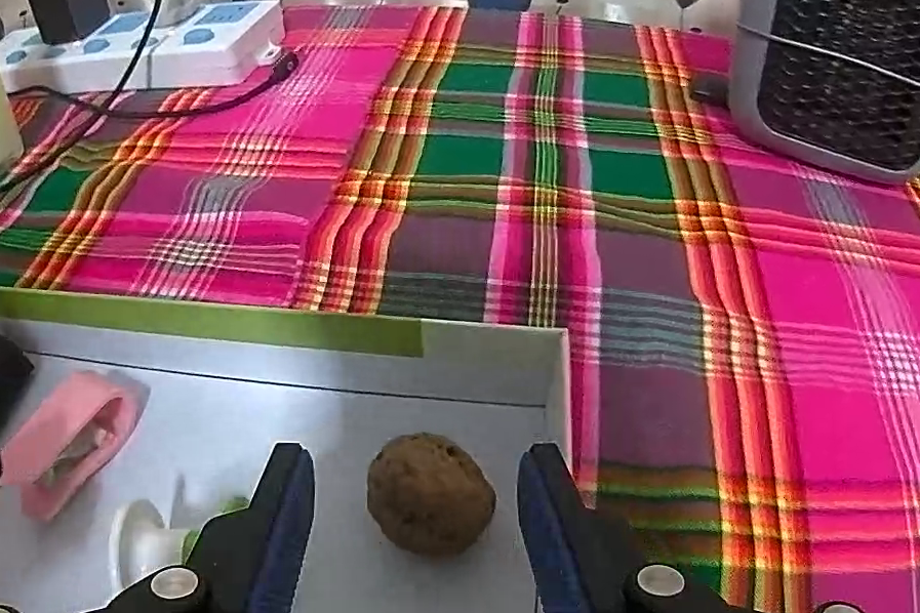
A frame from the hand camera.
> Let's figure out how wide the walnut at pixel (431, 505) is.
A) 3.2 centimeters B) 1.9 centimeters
A
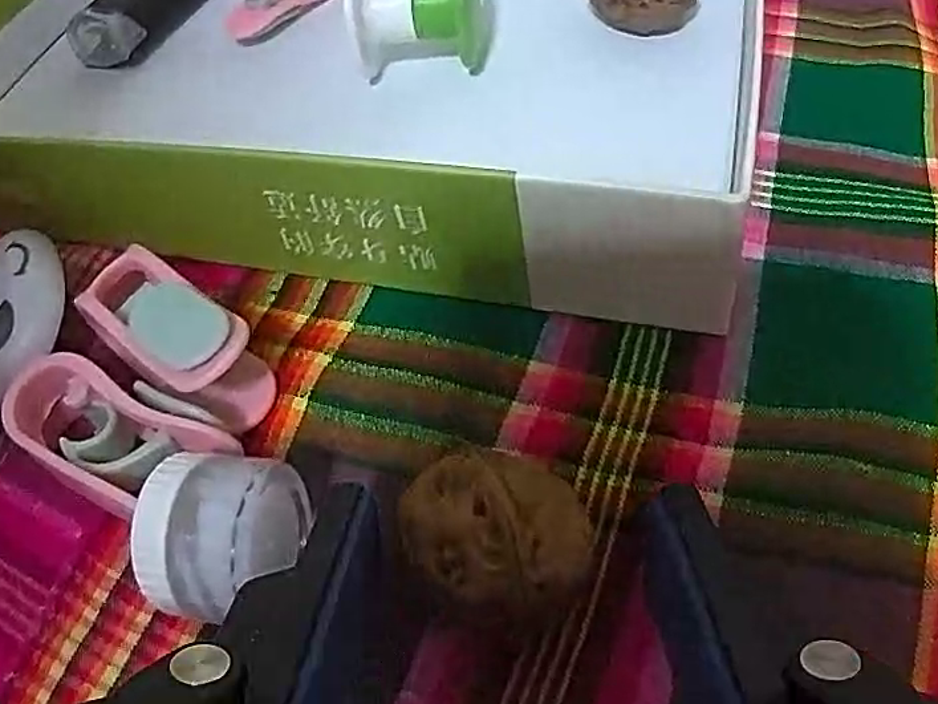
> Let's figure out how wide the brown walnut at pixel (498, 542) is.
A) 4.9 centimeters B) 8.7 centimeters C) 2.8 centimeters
C
